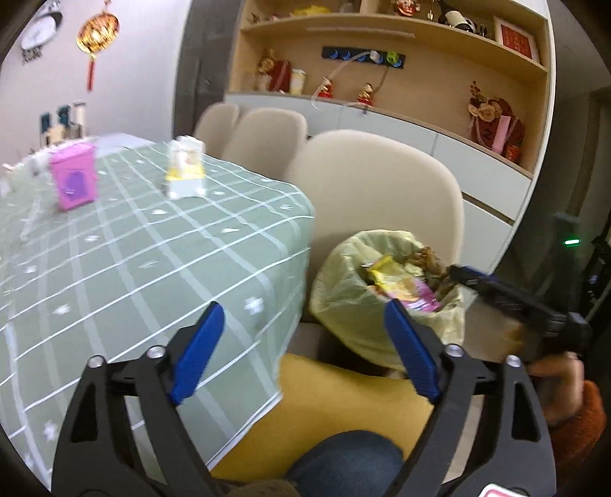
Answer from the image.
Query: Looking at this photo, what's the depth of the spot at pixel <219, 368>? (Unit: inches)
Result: Roughly 5.0 in from the viewpoint.
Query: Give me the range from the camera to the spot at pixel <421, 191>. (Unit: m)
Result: That's 0.412 m.
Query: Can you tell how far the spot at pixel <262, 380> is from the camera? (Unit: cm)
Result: The spot at pixel <262, 380> sits about 15.1 cm away.
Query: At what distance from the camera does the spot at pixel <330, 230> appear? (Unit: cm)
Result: Roughly 43.4 cm from the viewpoint.
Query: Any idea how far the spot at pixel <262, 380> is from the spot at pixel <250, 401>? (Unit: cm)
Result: Somewhere around 1.9 cm.
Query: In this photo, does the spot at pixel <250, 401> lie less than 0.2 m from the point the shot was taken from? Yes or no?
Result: Yes.
